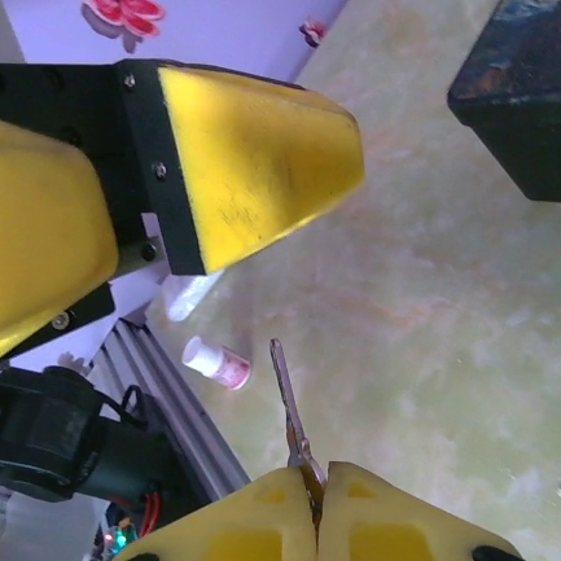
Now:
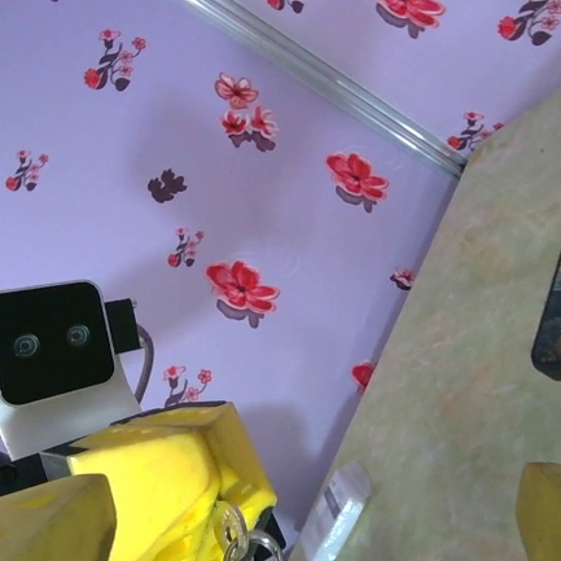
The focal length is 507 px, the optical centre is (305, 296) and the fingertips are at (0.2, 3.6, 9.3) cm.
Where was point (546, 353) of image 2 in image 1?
[465, 89]
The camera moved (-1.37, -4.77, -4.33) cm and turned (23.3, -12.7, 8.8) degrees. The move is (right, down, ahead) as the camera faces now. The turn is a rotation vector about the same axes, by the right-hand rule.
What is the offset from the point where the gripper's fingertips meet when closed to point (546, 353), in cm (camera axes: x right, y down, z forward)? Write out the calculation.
Match in image 1: (465, 89)
Lens distortion: small
Corrected for the turn = (465, 89) rotated by (-23.3, 12.7, -8.8) degrees = (560, 267)
Disparity in y = 267 - 353 = -86 px
Pixels from centre = 267 - 296 = -29 px
Depth = (focal length × move down - pixels from centre × move ahead) / disparity = (507 × (-4.77) - (-29) × (-4.33)) / (-86) = (-2418.39 - 125.57) / (-86) = -2543.96 / (-86) = 29.6 cm
Right of the camera = (x - centre x) × depth / focal length = (546 - 305) × 29.6 / 507 = 14.1 cm
Down from the camera = (y - centre y) × depth / focal length = (353 - 296) × 29.6 / 507 = 3.3 cm
From the fingertips = (right, down, depth) - fingertips = (14.1, 3.3, 29.6) - (0.2, 3.6, 9.3) = (13.9, -0.3, 20.3) cm
Between the fingers? no
